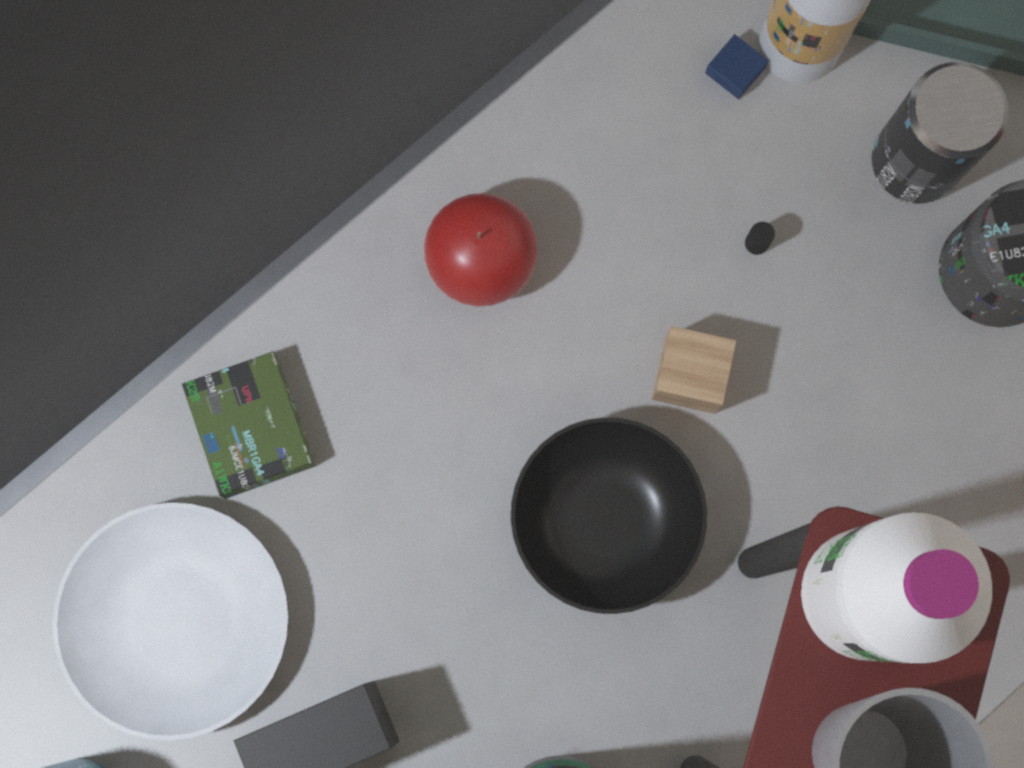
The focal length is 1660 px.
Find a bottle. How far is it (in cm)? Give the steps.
Pixel: (898, 590)
Edge pixels: (897, 515), (897, 661)
Span in the image = 661 - 515 = 146 px
Real span ≈ 6.7 cm
Distance from the camera = focal length * real span / span in the image = 1660 * 6.7 / 146 = 76.2 cm
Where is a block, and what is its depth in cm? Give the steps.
Pixel: (736, 66)
Edge pixels: (721, 85), (751, 47)
Span in the image = sqrt((751 - 721)^2 + (85 - 47)^2) = 48 px
Real span ≈ 3.5 cm
Distance from the camera = focal length * real span / span in the image = 1660 * 3.5 / 48 = 121.0 cm
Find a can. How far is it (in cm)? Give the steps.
Pixel: (939, 132)
Edge pixels: (904, 99), (973, 166)
Span in the image = sqrt((973 - 904)^2 + (166 - 99)^2) = 96 px
Real span ≈ 6.4 cm
Distance from the camera = focal length * real span / span in the image = 1660 * 6.4 / 96 = 110.7 cm
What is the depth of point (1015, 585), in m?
1.159
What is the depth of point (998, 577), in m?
0.879
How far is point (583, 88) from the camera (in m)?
1.215
